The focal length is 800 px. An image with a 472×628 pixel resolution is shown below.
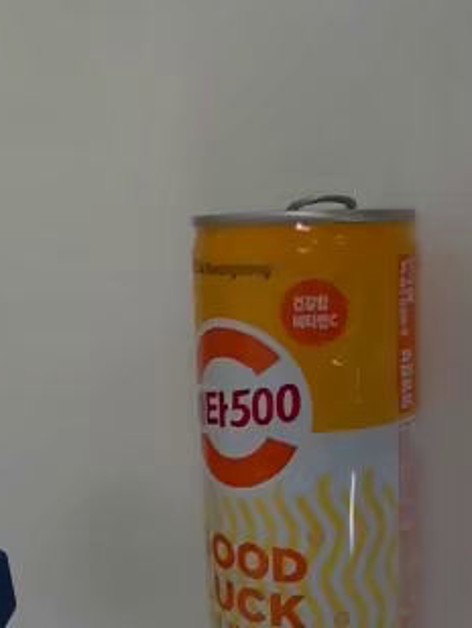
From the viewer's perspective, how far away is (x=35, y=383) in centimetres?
26.1

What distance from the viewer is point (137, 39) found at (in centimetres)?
23.0

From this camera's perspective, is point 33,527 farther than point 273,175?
Yes

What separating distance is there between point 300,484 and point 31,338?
12.4cm

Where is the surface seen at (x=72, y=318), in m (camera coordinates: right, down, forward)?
(-0.050, 0.001, 0.251)

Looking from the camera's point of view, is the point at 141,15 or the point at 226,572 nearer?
the point at 226,572

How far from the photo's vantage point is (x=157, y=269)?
235mm

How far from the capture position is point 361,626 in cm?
17.0

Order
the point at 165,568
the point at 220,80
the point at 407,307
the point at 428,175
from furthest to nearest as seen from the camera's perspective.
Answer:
1. the point at 165,568
2. the point at 220,80
3. the point at 428,175
4. the point at 407,307

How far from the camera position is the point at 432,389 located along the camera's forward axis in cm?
20.4

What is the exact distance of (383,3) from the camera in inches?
7.86

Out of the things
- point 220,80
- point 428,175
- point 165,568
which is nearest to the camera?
point 428,175

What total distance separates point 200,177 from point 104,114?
3.6 centimetres

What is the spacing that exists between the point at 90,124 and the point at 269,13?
63 millimetres

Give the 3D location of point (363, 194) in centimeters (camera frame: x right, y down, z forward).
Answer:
(3.3, -3.1, 20.8)

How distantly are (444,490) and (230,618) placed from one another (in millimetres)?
66

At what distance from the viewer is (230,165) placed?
0.728ft

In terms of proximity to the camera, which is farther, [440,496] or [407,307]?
[440,496]

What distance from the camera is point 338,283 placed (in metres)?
0.161

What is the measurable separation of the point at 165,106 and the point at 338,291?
0.094 meters

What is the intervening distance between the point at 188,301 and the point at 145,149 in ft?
0.148

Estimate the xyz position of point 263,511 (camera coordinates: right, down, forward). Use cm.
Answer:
(0.6, 4.2, 17.0)

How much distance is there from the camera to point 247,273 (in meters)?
0.165
